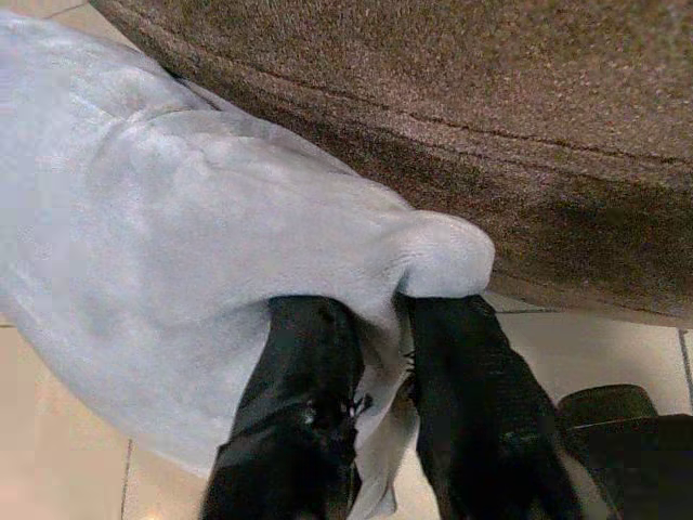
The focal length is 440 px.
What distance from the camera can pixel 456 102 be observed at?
0.110m

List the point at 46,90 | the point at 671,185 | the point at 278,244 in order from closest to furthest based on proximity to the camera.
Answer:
the point at 278,244
the point at 671,185
the point at 46,90

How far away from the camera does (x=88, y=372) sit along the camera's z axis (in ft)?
0.464

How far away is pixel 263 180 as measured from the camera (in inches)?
3.81

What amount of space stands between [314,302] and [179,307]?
4.3 centimetres

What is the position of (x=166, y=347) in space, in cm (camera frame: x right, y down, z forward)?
(-4.7, 2.3, 11.1)

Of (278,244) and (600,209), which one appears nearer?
(278,244)

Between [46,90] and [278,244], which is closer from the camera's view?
[278,244]

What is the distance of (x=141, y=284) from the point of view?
11.0 centimetres

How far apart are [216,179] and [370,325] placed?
0.052m

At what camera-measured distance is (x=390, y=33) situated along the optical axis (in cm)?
10.3

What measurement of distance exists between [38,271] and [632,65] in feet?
0.569

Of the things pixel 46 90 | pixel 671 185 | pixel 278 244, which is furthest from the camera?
pixel 46 90

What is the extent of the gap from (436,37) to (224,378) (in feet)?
0.315

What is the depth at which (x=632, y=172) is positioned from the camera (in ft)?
0.365

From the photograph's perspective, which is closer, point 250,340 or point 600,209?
point 250,340

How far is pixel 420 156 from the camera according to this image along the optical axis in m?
0.136

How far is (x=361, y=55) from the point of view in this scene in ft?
0.361

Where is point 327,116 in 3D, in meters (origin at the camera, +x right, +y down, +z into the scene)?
(-0.007, -0.043, 0.130)

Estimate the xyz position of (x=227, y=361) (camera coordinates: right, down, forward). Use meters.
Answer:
(-0.029, 0.024, 0.103)

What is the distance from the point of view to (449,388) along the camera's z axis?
0.065 m

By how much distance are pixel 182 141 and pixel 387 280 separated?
7.4cm

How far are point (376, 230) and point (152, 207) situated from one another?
6.3 centimetres
